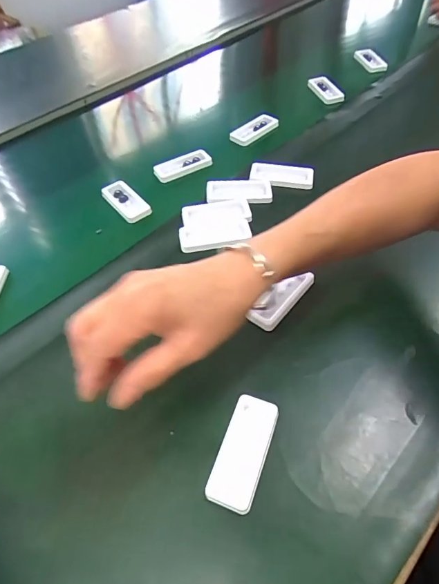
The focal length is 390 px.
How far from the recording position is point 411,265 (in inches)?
17.02

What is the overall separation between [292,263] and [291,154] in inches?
18.08

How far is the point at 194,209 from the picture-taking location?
49.5 cm

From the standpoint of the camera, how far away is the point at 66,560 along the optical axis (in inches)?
12.26

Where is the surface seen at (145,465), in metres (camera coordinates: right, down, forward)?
(-0.071, 0.166, 0.376)

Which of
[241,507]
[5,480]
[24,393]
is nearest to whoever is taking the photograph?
[241,507]

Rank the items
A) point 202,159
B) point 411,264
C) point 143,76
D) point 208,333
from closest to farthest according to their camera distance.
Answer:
point 208,333, point 411,264, point 202,159, point 143,76

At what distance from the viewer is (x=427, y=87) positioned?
0.744 meters

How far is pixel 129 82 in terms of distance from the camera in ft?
2.553

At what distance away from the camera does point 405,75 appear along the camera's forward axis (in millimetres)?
704

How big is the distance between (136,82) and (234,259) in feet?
2.287

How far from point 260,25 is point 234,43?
8.4cm

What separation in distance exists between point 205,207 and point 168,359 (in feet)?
0.973

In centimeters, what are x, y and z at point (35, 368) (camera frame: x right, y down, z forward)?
(-19.2, 7.9, 40.6)

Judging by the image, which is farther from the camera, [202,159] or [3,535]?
[202,159]

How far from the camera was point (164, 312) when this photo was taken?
0.755ft

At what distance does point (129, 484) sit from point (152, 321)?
21.0 cm

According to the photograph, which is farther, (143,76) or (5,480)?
(143,76)

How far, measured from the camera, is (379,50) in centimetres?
142.6

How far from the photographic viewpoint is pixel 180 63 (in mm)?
818

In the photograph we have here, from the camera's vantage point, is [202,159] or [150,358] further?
[202,159]

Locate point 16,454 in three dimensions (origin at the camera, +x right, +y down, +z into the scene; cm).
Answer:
(-18.5, 14.8, 35.9)

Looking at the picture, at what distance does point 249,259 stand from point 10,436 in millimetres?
287
